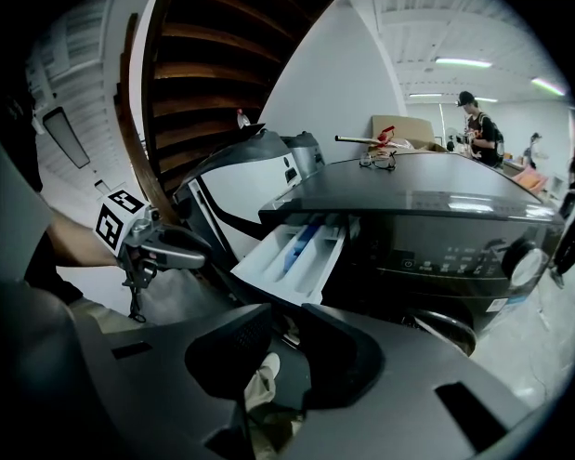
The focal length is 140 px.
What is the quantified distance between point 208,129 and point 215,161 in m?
1.058

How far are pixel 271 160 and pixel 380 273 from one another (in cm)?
54.6

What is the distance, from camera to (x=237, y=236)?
0.633 meters

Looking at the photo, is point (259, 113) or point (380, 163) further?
point (259, 113)

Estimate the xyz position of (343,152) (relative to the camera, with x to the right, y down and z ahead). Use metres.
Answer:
(0.601, -0.838, 1.361)

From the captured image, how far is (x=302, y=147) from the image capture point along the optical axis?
1.033 metres

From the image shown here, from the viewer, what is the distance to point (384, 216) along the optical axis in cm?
15.8

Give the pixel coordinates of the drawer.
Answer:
[294, 255]

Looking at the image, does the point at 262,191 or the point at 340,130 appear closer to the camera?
the point at 262,191

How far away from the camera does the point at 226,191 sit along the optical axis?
1.755 ft

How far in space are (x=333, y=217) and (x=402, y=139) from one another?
3.096 feet

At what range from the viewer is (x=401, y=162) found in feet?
1.129

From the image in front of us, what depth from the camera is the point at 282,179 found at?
1.990 ft

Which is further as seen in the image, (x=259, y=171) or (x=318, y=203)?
(x=259, y=171)

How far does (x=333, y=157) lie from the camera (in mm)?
1438

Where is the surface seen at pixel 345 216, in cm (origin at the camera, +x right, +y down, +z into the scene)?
(8.3, -2.0, 19.5)

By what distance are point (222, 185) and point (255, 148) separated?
19.8 centimetres

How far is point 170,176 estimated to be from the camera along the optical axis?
1206mm
